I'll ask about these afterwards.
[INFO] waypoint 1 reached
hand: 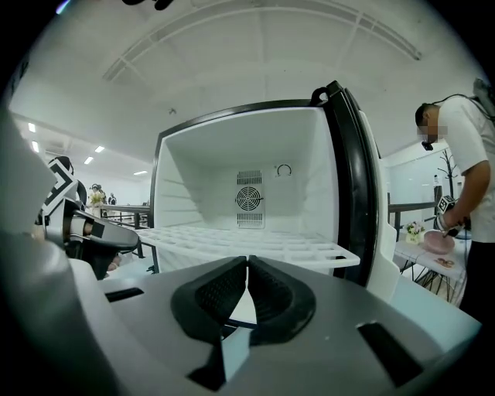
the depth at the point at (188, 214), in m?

approx. 0.342 m

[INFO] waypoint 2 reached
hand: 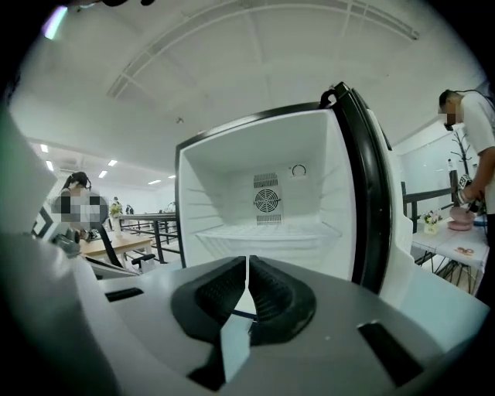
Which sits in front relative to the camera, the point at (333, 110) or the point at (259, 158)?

the point at (333, 110)

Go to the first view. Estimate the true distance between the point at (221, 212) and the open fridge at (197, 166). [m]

approx. 0.183 m

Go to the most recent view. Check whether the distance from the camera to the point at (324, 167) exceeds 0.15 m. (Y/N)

Y

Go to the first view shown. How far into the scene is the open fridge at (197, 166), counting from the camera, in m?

approx. 0.381 m

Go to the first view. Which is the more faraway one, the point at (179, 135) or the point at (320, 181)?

the point at (179, 135)

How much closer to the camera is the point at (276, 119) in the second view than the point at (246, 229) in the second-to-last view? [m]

0.198 m

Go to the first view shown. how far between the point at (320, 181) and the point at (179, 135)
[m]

approx. 0.323 m

